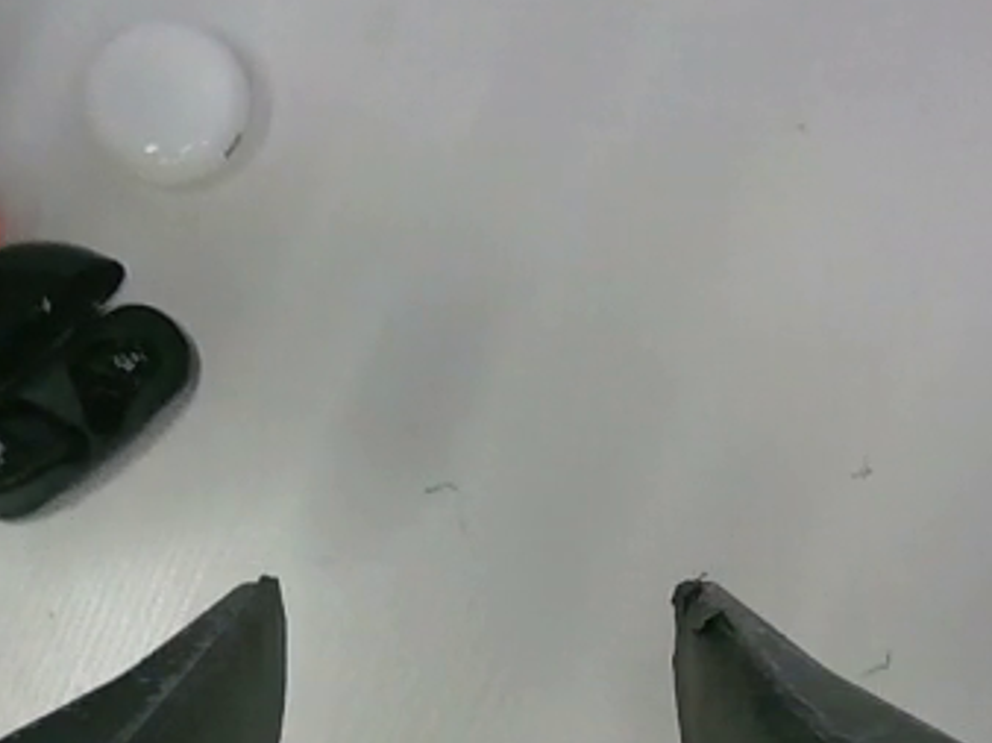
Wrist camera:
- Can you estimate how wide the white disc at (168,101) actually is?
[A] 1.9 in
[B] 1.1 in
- [A] 1.9 in
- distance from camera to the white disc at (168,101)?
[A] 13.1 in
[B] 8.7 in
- [A] 13.1 in
